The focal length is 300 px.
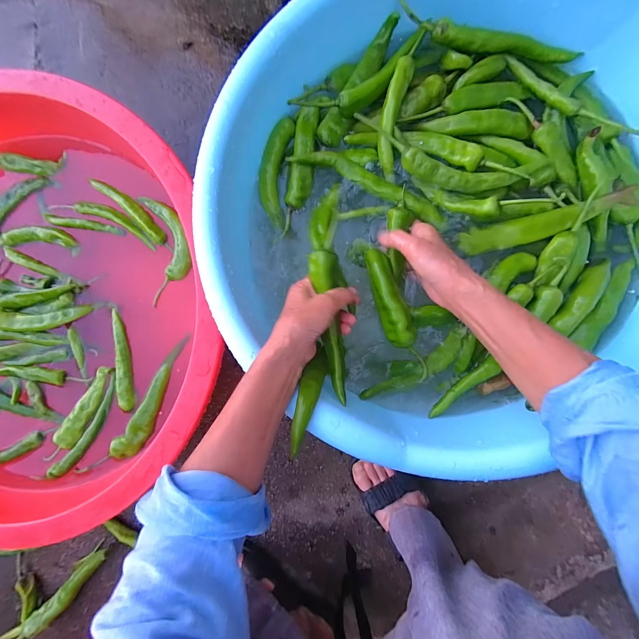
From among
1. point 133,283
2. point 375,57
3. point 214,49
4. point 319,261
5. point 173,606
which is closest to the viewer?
point 173,606

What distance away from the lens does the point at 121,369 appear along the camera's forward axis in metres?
0.48

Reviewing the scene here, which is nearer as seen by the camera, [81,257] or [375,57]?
[375,57]

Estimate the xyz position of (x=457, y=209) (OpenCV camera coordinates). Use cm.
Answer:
(17.0, -13.6, 36.8)

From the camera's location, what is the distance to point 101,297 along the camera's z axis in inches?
19.76

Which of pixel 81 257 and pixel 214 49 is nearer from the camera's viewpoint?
pixel 81 257

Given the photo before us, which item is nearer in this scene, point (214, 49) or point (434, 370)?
point (434, 370)

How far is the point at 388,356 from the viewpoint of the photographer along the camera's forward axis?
398 millimetres

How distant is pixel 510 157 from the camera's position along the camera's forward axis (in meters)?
0.37

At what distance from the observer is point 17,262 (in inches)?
19.88

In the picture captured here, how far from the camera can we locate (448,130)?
1.225ft

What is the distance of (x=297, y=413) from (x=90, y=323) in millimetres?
421

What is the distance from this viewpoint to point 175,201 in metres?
0.41

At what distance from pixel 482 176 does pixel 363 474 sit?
470 millimetres

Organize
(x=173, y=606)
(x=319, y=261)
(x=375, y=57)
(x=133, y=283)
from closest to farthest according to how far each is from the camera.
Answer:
(x=173, y=606) → (x=319, y=261) → (x=375, y=57) → (x=133, y=283)

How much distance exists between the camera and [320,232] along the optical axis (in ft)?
1.26

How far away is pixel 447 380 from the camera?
39.1 cm

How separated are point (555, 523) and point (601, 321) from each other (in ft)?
1.22

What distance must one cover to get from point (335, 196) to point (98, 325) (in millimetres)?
443

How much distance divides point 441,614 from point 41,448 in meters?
0.61

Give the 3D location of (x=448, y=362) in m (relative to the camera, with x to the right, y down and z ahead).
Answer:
(0.168, 0.055, 0.389)

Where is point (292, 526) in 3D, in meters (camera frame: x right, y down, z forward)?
(-0.050, 0.376, 0.545)

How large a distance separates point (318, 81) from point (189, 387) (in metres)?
0.44
